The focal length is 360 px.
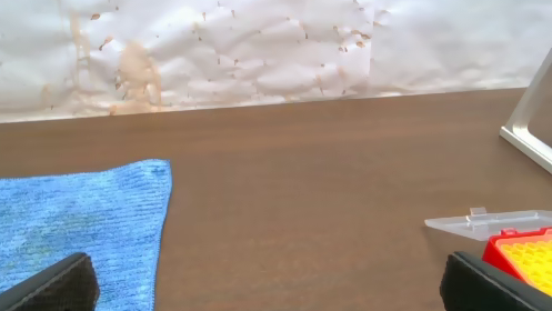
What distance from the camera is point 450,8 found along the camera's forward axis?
59.7 cm

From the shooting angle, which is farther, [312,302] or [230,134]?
[230,134]

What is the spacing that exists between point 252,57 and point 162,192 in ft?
0.941

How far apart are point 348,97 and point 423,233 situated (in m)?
0.339

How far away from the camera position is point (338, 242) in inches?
13.59

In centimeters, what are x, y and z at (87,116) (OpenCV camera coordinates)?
(-31.7, -6.6, 58.7)

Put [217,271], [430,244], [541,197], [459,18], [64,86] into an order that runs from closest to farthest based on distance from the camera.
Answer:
[217,271], [430,244], [541,197], [64,86], [459,18]

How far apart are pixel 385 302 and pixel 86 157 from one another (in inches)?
15.94

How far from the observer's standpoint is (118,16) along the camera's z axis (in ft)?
1.720

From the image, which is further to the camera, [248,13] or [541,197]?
[248,13]

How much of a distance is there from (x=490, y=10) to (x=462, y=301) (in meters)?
0.673

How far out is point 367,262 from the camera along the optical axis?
0.324 metres

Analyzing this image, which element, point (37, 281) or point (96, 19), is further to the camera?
point (96, 19)

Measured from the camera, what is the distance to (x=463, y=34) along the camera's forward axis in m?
0.622

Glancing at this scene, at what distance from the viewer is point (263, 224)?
1.200 feet

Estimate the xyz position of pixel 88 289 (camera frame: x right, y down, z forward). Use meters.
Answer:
(-0.051, 0.036, 0.097)

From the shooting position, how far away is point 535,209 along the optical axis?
15.23 inches

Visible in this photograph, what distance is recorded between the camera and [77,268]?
9.1 cm

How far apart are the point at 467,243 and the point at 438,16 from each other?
41.5 cm

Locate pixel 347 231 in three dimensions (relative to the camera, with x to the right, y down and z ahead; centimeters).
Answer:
(6.9, 7.4, 35.7)

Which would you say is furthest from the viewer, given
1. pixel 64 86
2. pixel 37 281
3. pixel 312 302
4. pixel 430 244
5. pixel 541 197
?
pixel 64 86

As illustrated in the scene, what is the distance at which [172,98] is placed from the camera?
59.6 cm
